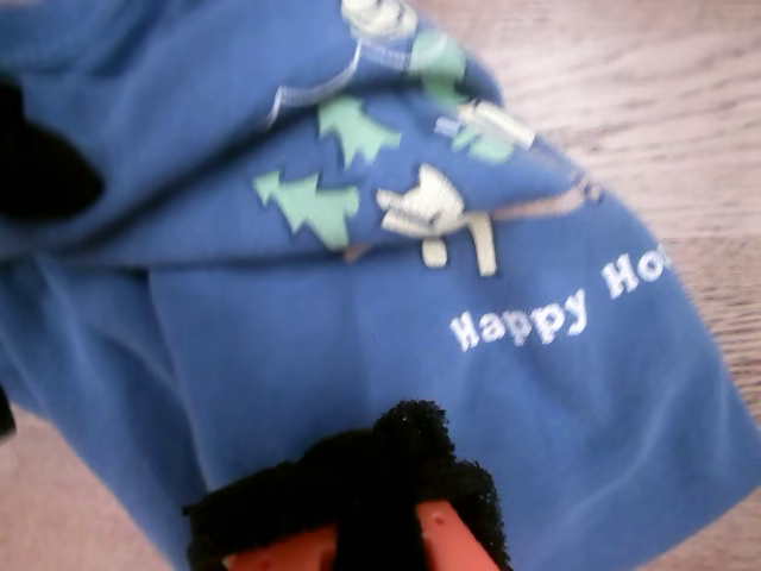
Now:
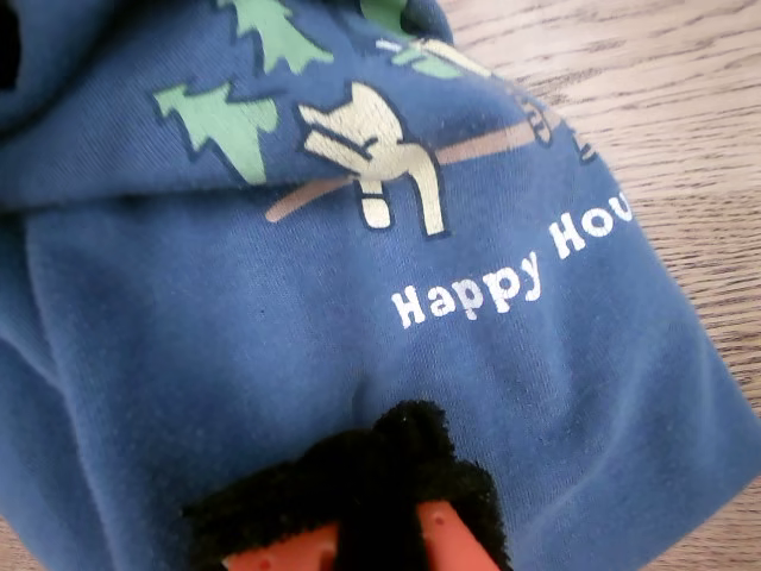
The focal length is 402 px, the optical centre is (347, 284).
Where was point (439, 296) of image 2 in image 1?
[490, 322]
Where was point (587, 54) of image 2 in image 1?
[623, 109]
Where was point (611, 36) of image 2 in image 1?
[645, 94]
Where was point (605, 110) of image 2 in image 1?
[637, 159]
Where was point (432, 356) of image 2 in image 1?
[485, 369]
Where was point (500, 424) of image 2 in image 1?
[541, 429]
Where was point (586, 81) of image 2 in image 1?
[621, 133]
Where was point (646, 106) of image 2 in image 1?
[673, 157]
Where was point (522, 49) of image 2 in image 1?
[565, 103]
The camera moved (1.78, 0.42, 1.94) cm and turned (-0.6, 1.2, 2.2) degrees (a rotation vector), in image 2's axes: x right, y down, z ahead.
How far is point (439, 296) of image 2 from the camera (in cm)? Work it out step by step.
In image 1: (490, 322)
Lens distortion: small
With the camera's turn undone = (490, 322) rotated by (0.6, -1.2, -2.2) degrees = (482, 312)
Disparity in x = 482 - 439 = 43 px
Pixels from centre = 482 - 347 = 135 px
Depth = (focal length · move right - pixels from centre · move ahead) / disparity = (402 · 1.78 - 135 · 1.94) / 43 = (715.56 - 261.9) / 43 = 453.66 / 43 = 10.6 cm
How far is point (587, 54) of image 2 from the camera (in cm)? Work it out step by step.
In image 1: (623, 109)
Lens distortion: small
With the camera's turn undone = (623, 109) rotated by (0.6, -1.2, -2.2) degrees = (605, 96)
Disparity in y = 96 - 54 = 42 px
Pixels from centre = 96 - 284 = -188 px
Depth = (focal length · move down - pixels from centre · move ahead) / disparity = (402 · 0.42 - (-188) · 1.94) / 42 = (168.84 - (-364.72)) / 42 = 533.56 / 42 = 12.7 cm
